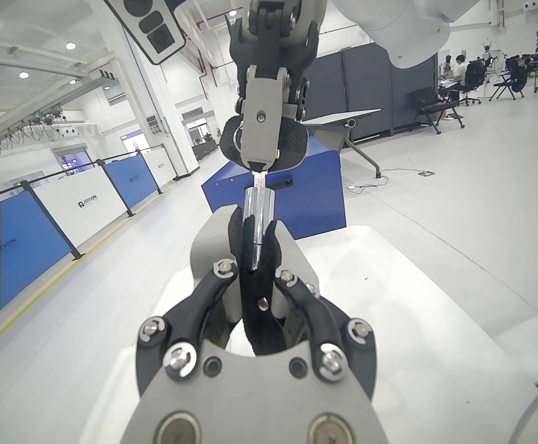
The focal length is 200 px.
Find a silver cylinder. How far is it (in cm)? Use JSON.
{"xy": [258, 205], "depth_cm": 12.2}
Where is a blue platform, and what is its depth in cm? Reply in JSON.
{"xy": [311, 207], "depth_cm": 60.1}
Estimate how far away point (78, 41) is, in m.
4.141
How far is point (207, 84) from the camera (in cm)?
690.0
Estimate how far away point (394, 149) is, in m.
3.028
